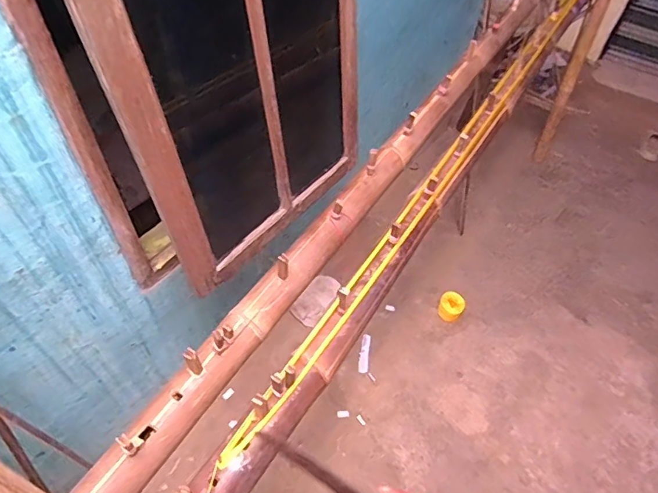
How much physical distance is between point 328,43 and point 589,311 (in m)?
1.43

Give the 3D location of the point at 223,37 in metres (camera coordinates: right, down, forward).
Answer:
(-0.221, -0.438, 0.994)

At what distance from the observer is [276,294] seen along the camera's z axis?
2.417ft

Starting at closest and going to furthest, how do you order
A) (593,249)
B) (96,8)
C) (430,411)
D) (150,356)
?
(96,8) < (150,356) < (430,411) < (593,249)

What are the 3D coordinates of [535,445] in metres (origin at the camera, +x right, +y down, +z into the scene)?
(0.663, 0.639, 1.471)

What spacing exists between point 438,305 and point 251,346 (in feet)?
3.71

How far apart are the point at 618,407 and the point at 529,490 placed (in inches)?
18.69

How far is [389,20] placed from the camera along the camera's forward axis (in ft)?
4.45

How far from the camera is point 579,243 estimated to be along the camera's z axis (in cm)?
199.6

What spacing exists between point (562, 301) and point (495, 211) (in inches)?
18.39

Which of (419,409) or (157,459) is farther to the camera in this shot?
(419,409)

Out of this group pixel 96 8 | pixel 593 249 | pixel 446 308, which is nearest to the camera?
pixel 96 8

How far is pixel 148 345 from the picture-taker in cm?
118.3

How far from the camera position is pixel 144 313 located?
3.592 feet

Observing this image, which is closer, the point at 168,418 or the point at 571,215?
the point at 168,418

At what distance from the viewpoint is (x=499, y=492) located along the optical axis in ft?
4.52

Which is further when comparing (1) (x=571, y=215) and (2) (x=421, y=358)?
(1) (x=571, y=215)

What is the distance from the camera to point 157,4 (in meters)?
0.94

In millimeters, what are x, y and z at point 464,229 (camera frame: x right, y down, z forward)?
(570, -72, 1949)

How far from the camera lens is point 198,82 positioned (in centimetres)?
105.2

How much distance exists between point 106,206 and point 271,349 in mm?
894

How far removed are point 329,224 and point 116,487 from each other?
1.621ft

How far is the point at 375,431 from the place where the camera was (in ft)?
4.80
